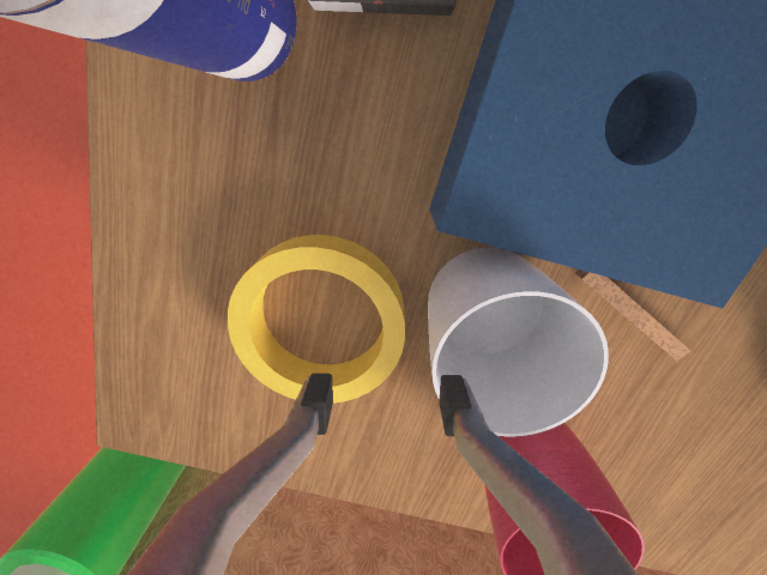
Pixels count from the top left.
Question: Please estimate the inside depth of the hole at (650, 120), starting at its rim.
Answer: 3.2cm

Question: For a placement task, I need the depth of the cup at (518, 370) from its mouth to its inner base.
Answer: 6.3cm

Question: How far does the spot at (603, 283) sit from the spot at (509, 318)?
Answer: 5.4cm

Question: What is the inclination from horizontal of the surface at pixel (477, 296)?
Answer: 89°

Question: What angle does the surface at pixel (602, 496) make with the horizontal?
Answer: 89°

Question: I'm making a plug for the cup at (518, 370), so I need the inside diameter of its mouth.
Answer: 7.1cm

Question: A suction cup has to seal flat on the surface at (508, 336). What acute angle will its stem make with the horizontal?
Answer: 90°

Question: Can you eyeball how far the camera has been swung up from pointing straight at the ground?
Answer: 23°

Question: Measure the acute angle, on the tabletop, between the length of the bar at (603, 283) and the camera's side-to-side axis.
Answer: 38°

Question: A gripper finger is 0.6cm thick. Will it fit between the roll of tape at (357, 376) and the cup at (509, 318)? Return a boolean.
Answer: true

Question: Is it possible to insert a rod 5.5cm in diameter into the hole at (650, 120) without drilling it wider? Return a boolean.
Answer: false

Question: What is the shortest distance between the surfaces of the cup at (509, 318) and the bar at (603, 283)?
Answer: 1.9cm

